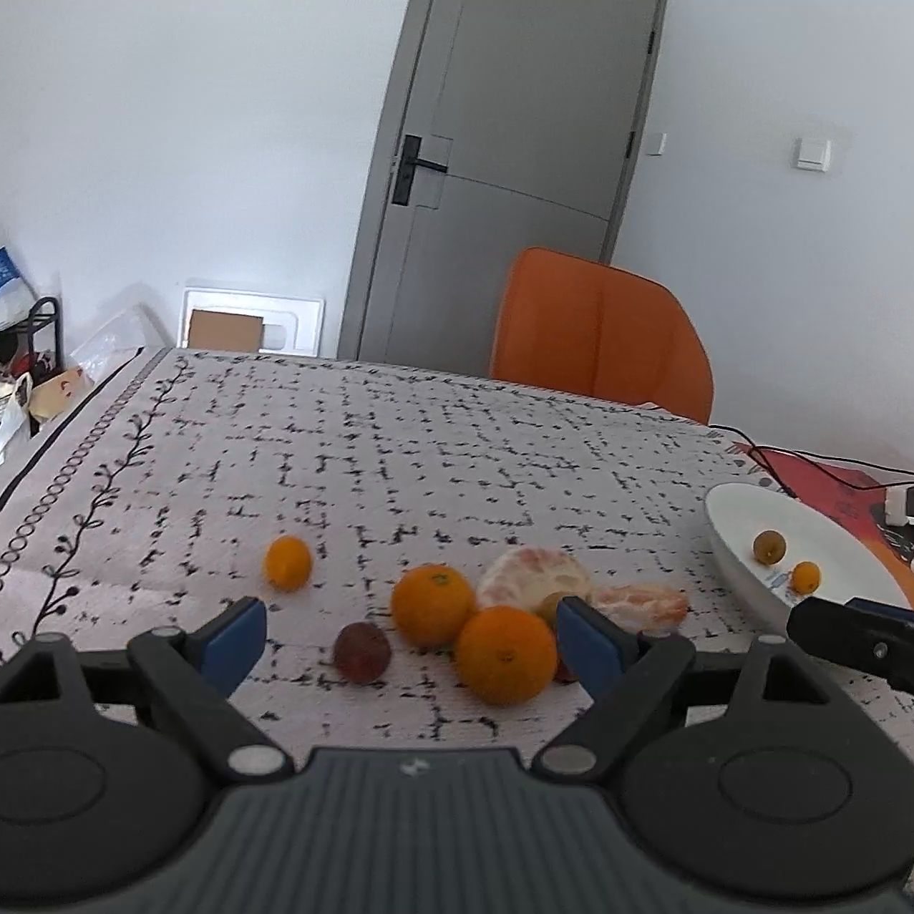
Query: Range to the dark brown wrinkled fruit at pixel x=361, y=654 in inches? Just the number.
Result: 8
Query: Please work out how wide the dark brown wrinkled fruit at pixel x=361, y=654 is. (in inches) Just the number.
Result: 1
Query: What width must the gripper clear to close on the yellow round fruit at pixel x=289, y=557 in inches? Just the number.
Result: 1
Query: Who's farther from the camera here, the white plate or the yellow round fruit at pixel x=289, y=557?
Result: white plate
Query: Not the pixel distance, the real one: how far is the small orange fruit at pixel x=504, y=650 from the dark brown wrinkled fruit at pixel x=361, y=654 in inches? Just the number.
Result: 2
